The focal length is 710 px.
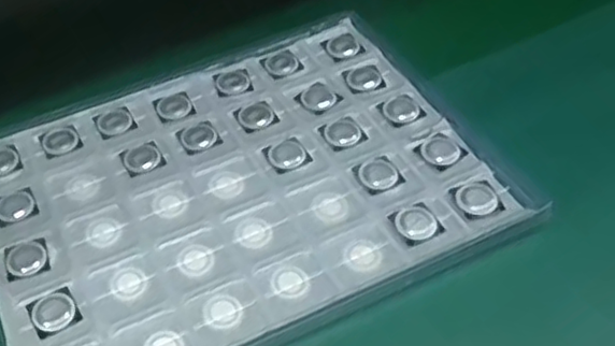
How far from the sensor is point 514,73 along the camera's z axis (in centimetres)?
88.5

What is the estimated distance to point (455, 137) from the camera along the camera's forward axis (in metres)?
0.480

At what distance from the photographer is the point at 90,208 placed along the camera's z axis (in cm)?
43.3

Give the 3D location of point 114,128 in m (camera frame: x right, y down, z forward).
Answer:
(-0.134, -0.031, 0.484)

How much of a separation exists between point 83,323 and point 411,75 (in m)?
0.284

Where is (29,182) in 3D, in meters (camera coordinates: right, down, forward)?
(-0.180, 0.005, 0.446)

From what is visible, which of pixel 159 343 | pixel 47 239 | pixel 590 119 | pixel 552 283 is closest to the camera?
pixel 159 343

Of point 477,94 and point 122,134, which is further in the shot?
point 477,94

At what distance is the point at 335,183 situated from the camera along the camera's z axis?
1.481 feet

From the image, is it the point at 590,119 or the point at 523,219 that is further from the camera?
the point at 590,119

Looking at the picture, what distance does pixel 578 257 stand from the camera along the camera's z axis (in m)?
0.968

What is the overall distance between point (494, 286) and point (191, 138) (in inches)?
28.20

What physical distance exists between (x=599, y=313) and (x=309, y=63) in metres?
0.637

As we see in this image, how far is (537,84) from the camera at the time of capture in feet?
2.884

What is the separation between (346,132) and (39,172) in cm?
20.6

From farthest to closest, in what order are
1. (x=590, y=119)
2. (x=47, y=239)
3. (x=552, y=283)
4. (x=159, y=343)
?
(x=552, y=283), (x=590, y=119), (x=47, y=239), (x=159, y=343)

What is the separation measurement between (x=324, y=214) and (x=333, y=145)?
57 mm

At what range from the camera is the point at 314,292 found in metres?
0.400

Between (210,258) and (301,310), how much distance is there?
0.063 m

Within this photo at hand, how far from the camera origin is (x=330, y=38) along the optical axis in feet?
1.831

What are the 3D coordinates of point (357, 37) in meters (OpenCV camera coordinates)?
(0.037, -0.102, 0.549)

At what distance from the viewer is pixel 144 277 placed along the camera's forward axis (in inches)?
15.78

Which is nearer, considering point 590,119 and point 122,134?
point 122,134
